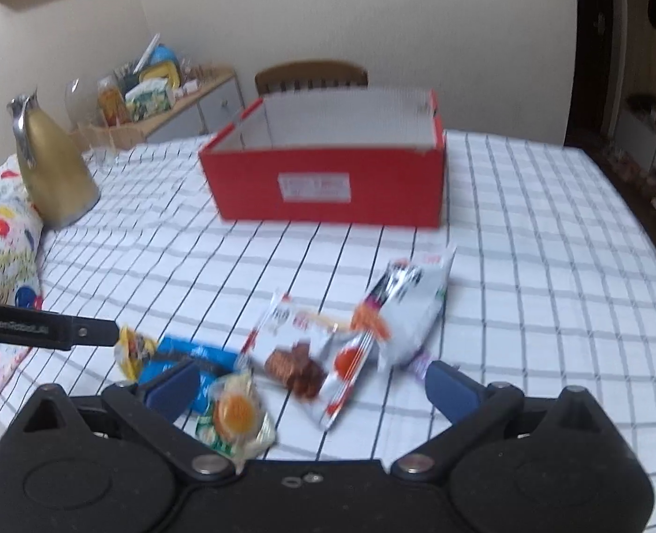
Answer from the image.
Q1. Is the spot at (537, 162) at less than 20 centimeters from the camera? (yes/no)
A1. No.

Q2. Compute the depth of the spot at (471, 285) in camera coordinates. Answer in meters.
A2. 0.323 meters.

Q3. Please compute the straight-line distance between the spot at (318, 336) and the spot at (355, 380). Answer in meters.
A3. 0.043 meters.

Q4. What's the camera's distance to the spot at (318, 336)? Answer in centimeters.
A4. 25.2 centimeters.

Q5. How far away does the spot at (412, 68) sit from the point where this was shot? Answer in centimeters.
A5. 105.5 centimeters.

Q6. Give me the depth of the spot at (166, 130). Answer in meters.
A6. 0.844 meters.

